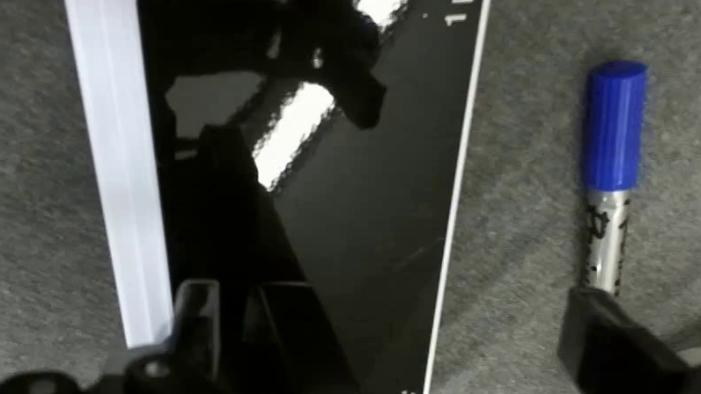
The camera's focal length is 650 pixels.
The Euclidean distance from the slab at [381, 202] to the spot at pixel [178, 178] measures 0.071 m.
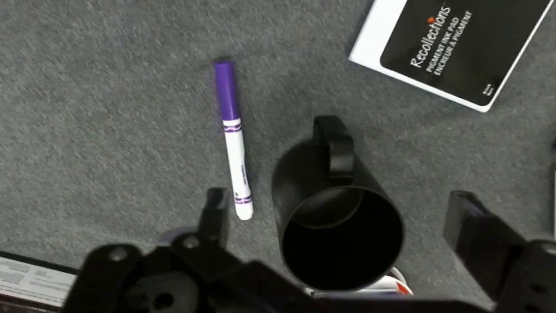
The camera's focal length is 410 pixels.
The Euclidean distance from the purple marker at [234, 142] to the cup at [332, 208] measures 0.099 m.
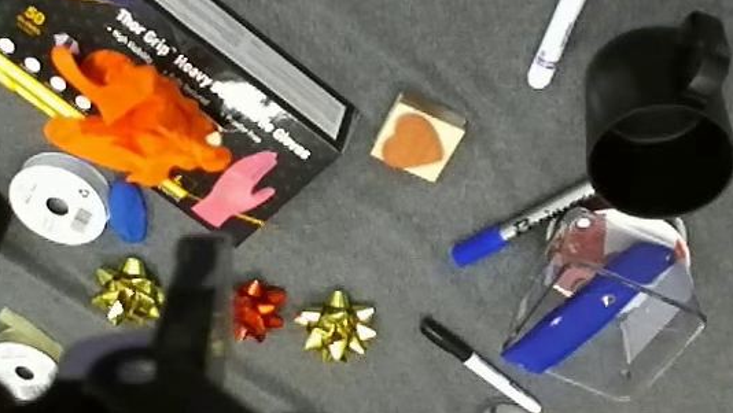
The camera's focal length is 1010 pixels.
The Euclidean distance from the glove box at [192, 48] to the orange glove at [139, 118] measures 0.060 m.
